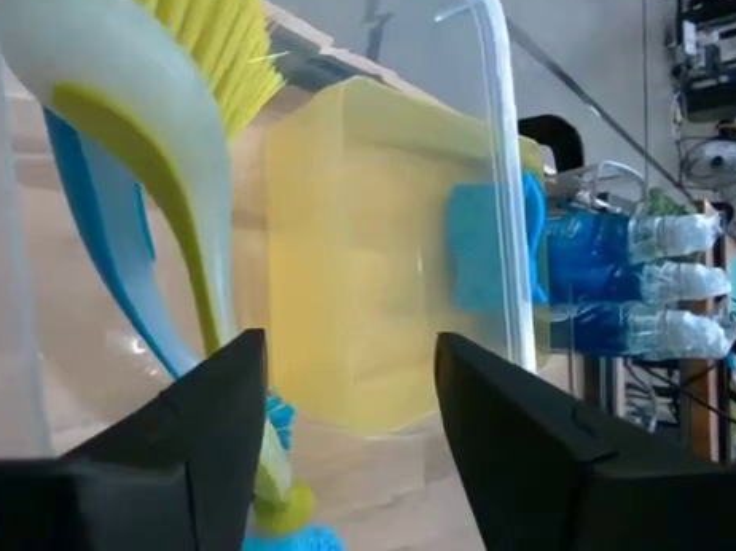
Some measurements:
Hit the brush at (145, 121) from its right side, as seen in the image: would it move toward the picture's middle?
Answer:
no
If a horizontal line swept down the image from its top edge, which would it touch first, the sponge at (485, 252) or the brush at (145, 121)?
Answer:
the brush
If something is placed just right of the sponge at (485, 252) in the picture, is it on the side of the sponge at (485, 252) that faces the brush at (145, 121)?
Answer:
no
